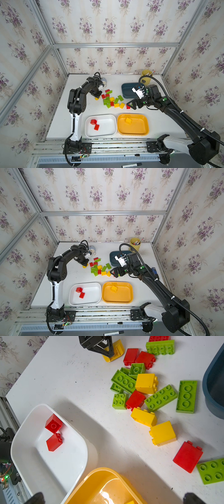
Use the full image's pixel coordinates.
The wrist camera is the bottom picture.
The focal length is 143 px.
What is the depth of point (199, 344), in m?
0.32
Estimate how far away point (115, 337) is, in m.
0.44
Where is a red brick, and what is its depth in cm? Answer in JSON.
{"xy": [187, 456], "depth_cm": 23.7}
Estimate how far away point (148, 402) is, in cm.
31.5
